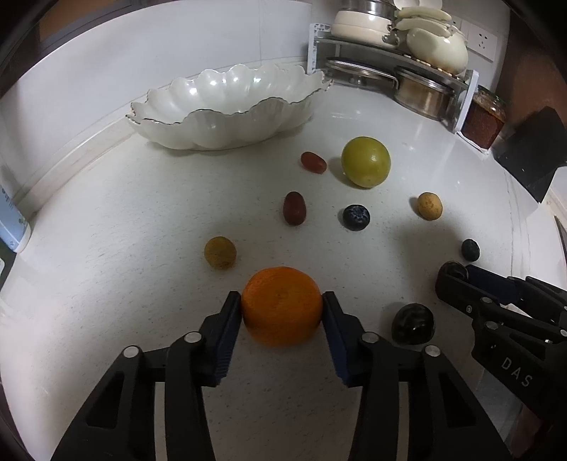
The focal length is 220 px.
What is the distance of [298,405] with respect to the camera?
0.321 feet

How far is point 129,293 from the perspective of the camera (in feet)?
0.44

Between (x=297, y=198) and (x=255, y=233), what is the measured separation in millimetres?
43

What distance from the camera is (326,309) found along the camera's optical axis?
102 mm

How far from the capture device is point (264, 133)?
0.21 m

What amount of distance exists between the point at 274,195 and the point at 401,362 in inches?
6.41

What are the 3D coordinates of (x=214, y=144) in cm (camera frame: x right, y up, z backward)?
(-6.9, 10.1, -20.4)

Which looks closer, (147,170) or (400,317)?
(400,317)

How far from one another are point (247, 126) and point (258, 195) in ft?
0.23

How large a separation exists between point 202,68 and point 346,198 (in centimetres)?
40.6

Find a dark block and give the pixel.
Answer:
(532, 149)

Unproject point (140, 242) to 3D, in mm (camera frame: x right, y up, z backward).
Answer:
(-123, -2, -163)

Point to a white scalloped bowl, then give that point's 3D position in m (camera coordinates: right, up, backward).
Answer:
[227,121], at (-0.048, 0.108, -0.171)

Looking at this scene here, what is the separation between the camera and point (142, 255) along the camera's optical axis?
0.15 m

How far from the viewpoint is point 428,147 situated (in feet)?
0.87

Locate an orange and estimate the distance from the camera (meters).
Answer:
(282, 305), 0.099 meters

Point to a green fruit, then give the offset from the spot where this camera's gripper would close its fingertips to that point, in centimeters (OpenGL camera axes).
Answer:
(366,161), offset (7.4, 10.3, -3.9)

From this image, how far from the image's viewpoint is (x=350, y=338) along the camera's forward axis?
0.252 ft

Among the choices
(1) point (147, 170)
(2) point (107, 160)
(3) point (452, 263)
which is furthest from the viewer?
(2) point (107, 160)

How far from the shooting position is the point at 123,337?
11.5 centimetres

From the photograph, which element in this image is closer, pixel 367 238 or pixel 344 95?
pixel 367 238
